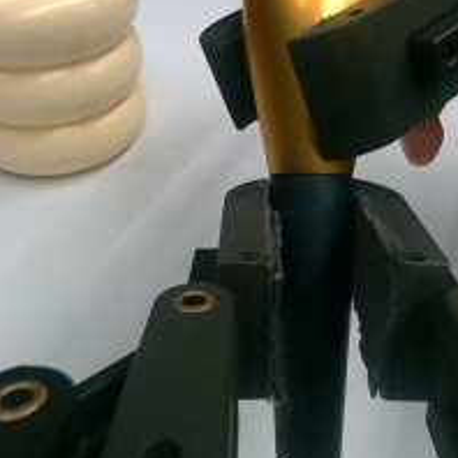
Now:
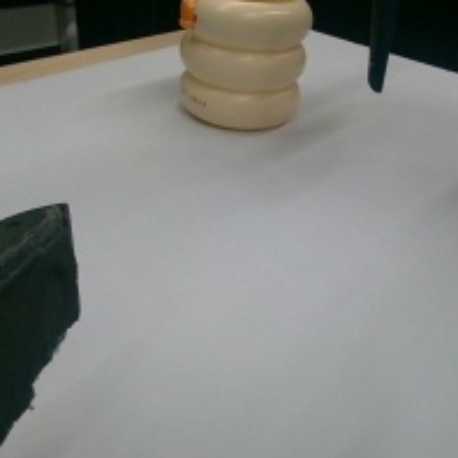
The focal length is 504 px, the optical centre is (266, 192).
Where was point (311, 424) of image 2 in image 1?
out of view
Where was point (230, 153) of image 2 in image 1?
[48, 229]
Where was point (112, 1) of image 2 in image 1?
out of view
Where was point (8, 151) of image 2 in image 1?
out of view
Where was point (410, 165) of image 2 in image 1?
hidden
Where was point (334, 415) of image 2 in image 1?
out of view
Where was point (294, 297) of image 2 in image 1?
out of view
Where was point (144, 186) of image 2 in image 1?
out of view
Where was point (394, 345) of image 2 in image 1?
out of view
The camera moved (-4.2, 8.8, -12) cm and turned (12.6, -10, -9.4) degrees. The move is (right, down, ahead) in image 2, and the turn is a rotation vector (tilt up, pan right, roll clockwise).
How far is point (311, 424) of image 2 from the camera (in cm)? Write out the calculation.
Match in image 1: out of view, so can't triangulate
Estimated depth: about 19.6 cm
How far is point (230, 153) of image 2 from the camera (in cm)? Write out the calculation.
Match in image 1: (48, 229)
Lens distortion: small
Corrected for the turn = (48, 229) rotated by (-12.6, 10, 9.4) degrees = (129, 309)
Parallax in y = 309 - 153 = 156 px
Pixels from centre = 309 - 192 = 117 px
Depth = (focal length * move down - pixels from centre * move ahead) / parallax = (504 * 8.8 - 117 * (-12)) / 156 = (4435.2 - (-1404)) / 156 = 5839.2 / 156 = 37.4 cm
